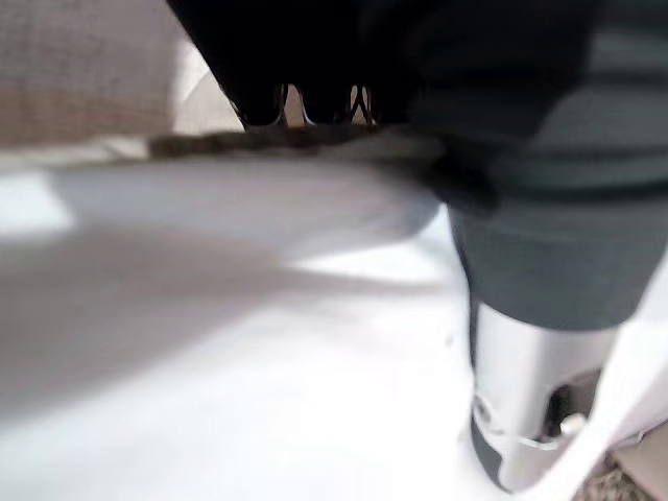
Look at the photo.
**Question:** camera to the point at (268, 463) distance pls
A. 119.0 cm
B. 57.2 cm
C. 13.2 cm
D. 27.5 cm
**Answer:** C

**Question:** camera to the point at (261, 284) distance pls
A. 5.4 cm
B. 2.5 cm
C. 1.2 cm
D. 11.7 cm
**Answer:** D

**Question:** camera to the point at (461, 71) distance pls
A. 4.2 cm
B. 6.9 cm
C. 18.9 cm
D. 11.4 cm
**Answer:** B

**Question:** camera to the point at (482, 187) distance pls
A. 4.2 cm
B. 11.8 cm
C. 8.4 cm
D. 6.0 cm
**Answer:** C

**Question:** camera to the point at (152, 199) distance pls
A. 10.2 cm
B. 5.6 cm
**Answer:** A

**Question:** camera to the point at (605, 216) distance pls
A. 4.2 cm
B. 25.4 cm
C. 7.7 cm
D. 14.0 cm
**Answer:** C

